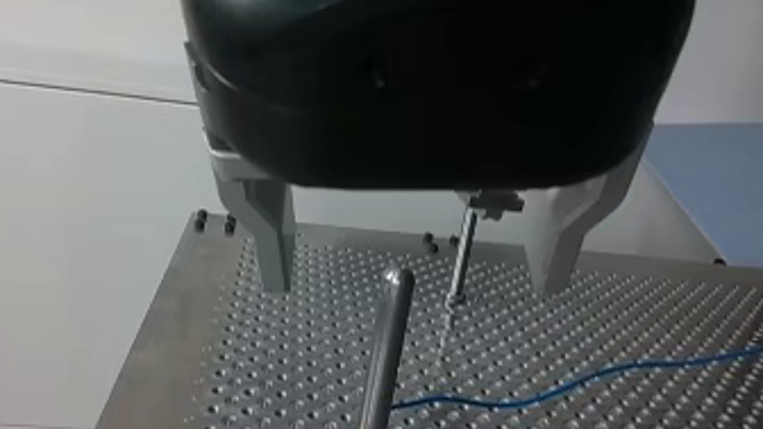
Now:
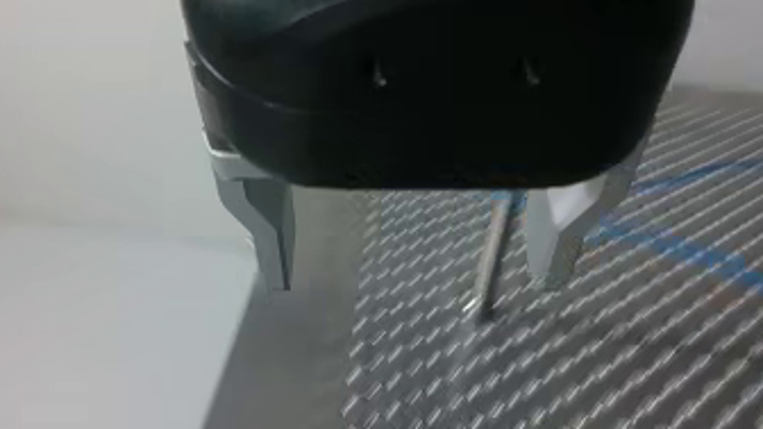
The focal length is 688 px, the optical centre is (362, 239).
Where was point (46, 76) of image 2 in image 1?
out of view
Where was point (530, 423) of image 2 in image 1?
out of view
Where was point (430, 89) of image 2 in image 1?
on the gripper
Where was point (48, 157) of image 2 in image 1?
out of view
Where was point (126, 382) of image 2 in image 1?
out of view
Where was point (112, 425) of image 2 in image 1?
out of view
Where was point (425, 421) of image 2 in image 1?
out of view
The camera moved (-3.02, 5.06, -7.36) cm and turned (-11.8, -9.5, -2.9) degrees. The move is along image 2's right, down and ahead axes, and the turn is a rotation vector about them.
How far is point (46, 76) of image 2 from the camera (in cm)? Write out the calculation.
Same point in image 1: out of view, so can't triangulate
Depth by eye: about 134.6 cm
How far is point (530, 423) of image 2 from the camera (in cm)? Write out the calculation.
Same point in image 1: out of view, so can't triangulate
Depth by eye: about 33.0 cm
